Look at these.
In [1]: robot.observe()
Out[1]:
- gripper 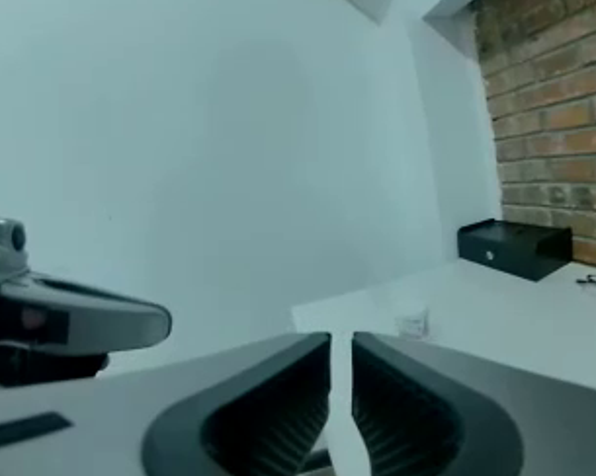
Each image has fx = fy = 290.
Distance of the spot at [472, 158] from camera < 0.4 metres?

no

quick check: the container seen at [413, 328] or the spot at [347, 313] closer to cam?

the container seen at [413, 328]

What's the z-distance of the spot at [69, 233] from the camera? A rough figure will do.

0.76 metres

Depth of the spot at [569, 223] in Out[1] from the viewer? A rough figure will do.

0.49 metres

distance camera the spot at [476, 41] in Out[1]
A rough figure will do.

0.61 metres

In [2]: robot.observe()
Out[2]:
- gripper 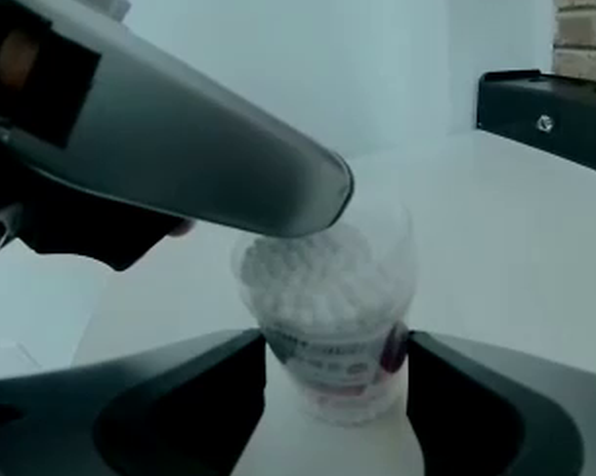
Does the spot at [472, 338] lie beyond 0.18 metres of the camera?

no

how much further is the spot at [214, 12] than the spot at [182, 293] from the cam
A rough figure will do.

0.07 metres

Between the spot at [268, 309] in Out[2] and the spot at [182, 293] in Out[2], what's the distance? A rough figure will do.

0.15 metres

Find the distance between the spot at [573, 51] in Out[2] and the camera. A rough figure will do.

0.27 metres

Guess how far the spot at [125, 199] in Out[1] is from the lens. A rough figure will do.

0.76 metres

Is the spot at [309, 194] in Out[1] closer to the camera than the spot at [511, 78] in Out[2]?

no

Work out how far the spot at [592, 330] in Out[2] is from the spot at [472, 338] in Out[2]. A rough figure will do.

0.07 metres

